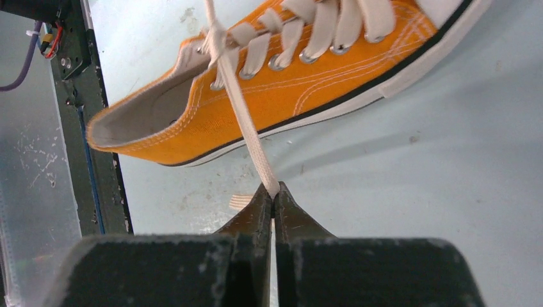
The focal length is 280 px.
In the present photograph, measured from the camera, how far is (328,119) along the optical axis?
0.186 meters

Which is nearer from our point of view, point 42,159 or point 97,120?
point 97,120

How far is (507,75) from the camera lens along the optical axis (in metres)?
0.138

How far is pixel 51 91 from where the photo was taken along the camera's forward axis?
0.420m

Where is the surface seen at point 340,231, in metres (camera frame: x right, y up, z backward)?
(0.047, -0.055, -0.192)

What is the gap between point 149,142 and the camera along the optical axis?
0.170 metres

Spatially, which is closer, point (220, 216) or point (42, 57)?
point (220, 216)

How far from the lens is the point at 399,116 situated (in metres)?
0.167

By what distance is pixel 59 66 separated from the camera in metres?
0.385

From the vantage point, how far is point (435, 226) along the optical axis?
161mm

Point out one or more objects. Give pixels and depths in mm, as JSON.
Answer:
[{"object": "orange canvas wall", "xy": [301, 89], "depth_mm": 152}, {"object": "crossing", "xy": [214, 35], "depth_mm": 132}]

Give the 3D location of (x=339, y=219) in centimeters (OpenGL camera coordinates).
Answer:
(4.6, -4.6, -19.2)

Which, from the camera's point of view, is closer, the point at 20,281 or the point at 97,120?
the point at 97,120

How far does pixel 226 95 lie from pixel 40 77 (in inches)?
18.29

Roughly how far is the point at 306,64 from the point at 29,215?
24.38 inches

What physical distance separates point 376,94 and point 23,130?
614mm

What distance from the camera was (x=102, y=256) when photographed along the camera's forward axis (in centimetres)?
3.3

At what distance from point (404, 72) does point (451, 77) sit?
0.030 meters
